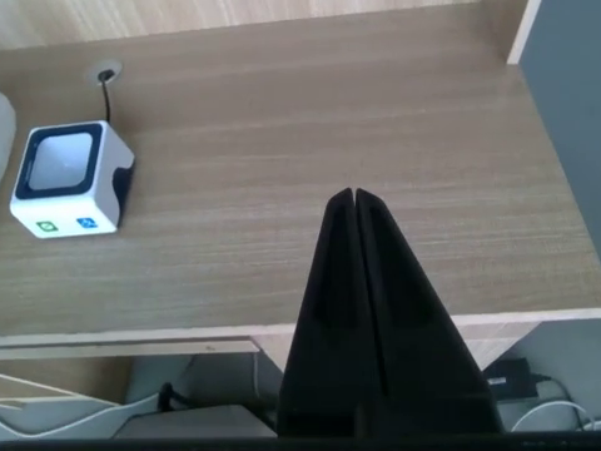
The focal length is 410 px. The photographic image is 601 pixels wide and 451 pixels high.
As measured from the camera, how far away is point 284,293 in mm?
403

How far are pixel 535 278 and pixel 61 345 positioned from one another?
0.49 meters

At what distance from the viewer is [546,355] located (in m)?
1.01

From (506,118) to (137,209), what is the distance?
0.45 m

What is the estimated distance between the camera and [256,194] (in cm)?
46.2

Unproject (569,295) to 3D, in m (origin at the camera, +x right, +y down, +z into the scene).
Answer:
(0.255, 0.066, 0.376)

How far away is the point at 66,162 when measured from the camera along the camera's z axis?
0.44 metres

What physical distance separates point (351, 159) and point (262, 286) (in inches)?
7.09

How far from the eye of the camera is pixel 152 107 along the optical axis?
555 millimetres

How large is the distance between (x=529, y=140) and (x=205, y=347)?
45.5cm

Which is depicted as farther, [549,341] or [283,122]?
[549,341]

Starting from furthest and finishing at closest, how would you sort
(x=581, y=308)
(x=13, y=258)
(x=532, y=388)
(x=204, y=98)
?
(x=532, y=388) → (x=204, y=98) → (x=13, y=258) → (x=581, y=308)

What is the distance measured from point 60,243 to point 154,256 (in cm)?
11.2

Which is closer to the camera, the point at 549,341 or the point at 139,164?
the point at 139,164

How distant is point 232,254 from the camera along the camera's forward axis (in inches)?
16.81

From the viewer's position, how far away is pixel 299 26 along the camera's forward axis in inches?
24.07

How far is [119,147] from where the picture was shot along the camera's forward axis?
0.48 meters

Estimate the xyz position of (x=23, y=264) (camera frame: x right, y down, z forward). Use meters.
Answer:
(-0.294, 0.042, 0.447)

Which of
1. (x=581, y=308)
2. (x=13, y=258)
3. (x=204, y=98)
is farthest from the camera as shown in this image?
(x=204, y=98)

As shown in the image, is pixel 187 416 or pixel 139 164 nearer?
pixel 139 164

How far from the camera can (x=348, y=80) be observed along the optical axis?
54.1 centimetres

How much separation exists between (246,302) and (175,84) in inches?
13.45

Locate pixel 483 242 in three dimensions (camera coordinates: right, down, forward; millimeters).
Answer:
(187, 17, 411)
